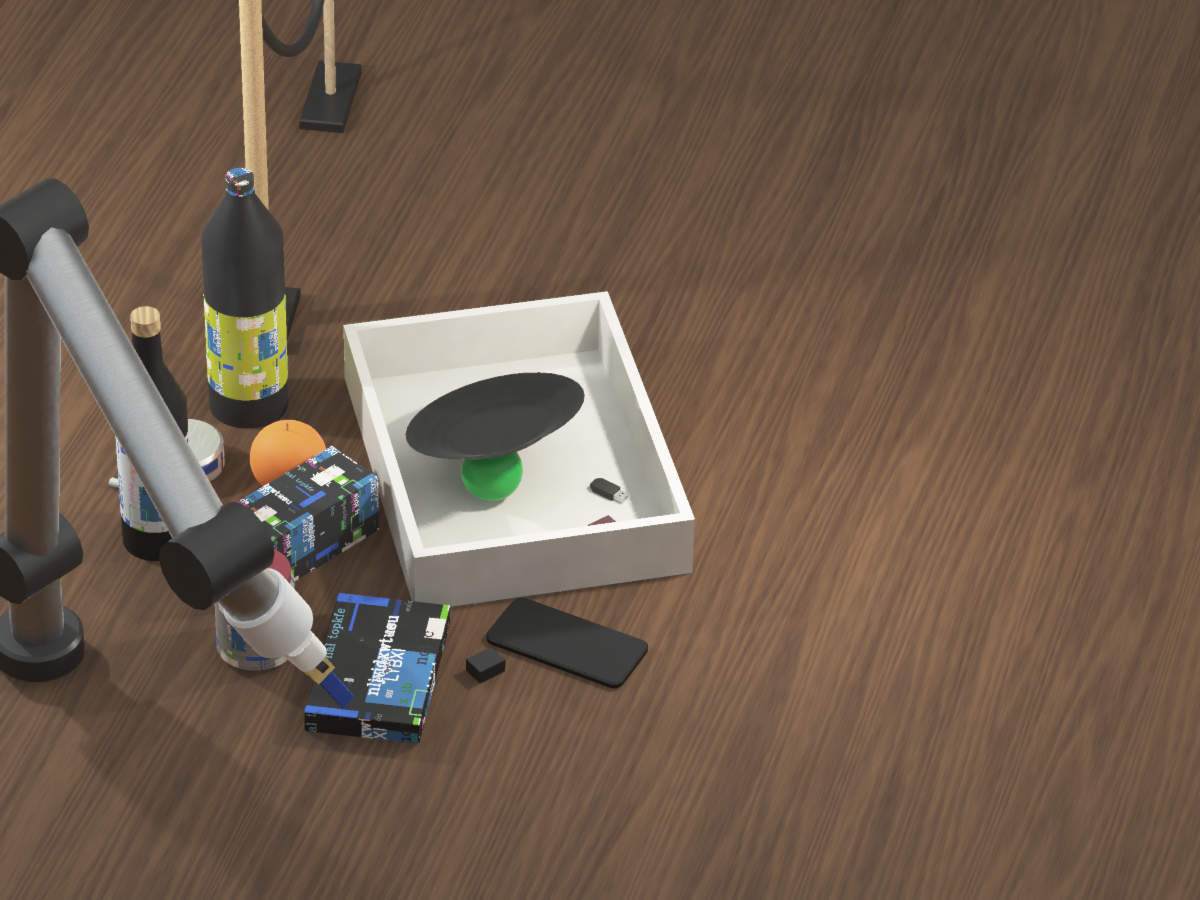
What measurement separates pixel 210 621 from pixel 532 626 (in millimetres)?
337

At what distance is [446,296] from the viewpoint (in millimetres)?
5047

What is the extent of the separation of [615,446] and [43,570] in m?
0.71

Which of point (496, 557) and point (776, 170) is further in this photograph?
point (776, 170)

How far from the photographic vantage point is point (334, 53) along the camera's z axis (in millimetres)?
5292

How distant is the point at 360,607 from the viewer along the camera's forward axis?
4.59 m

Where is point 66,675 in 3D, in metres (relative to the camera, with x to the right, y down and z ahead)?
(-0.549, 0.232, 4.544)

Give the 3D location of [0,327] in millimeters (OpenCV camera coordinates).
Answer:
(-677, -138, 4987)

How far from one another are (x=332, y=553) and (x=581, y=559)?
0.27 m

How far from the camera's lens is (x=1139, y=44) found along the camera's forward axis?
215.22 inches

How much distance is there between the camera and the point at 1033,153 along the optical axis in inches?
208.06

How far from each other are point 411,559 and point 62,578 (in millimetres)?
375

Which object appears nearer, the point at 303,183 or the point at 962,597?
the point at 962,597

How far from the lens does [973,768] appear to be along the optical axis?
4.46 meters

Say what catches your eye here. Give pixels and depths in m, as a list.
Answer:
- plate [495, 416]: 4.785 m
- bottle [245, 308]: 4.751 m

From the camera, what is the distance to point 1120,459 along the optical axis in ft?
15.90

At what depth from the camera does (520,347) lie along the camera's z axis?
16.220 feet
